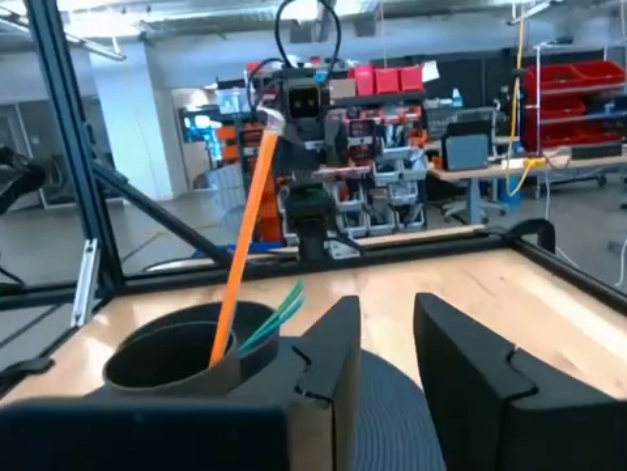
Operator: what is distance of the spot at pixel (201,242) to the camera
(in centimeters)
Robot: 75.1
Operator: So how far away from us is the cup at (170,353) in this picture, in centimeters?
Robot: 29.6
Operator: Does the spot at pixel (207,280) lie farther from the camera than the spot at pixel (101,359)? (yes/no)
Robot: yes
